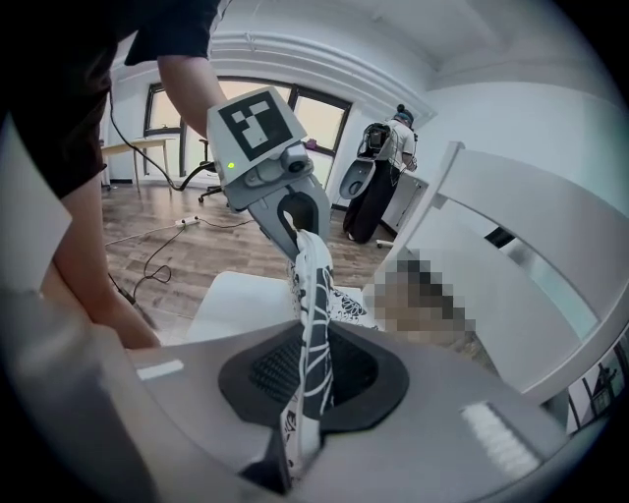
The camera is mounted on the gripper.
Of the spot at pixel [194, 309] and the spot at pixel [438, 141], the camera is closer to the spot at pixel [194, 309].
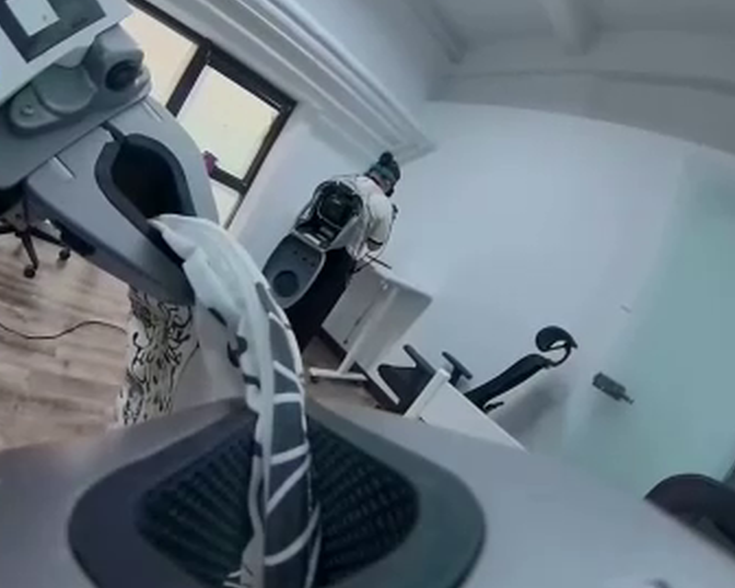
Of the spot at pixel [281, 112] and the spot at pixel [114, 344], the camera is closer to the spot at pixel [114, 344].
